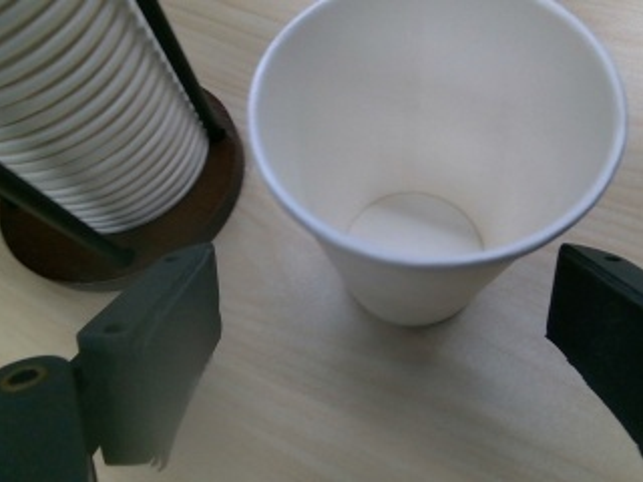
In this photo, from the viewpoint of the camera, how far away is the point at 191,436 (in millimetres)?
151

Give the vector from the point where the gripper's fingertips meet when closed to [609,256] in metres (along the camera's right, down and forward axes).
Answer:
(0.044, -0.003, -0.025)

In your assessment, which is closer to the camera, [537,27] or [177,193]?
[537,27]

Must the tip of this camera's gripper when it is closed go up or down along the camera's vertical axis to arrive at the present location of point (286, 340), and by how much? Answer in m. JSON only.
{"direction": "down", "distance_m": 0.030}

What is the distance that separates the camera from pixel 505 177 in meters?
0.136

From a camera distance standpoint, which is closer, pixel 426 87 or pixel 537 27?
pixel 537 27

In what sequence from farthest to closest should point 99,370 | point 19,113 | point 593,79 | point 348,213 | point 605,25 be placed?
1. point 605,25
2. point 348,213
3. point 19,113
4. point 593,79
5. point 99,370

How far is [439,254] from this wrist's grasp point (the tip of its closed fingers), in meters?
0.062

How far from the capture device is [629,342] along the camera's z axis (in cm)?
7.2

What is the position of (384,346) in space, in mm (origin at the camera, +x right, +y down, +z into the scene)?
(23, 37, 154)

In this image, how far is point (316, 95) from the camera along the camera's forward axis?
0.117m

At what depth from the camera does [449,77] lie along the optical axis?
12.5 centimetres

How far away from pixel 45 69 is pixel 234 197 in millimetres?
83

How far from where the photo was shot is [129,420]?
0.068m

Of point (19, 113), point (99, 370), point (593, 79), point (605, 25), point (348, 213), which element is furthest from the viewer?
point (605, 25)

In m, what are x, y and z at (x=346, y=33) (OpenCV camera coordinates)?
(0.007, -0.053, 0.110)

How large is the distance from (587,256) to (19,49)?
13.8 cm

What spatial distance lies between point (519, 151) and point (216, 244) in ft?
0.393

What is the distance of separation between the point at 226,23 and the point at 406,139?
0.481 feet

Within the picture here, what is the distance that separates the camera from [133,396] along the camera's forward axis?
0.067m

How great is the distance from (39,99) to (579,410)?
0.184m

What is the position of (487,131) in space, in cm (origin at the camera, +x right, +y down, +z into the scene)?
(5.2, -3.4, 13.3)

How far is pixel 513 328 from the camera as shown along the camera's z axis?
0.150m

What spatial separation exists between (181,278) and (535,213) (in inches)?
3.64

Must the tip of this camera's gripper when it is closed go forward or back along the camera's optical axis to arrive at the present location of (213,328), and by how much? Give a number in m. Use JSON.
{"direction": "back", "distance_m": 0.017}

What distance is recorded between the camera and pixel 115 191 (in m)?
0.157

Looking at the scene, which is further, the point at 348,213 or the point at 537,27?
the point at 348,213
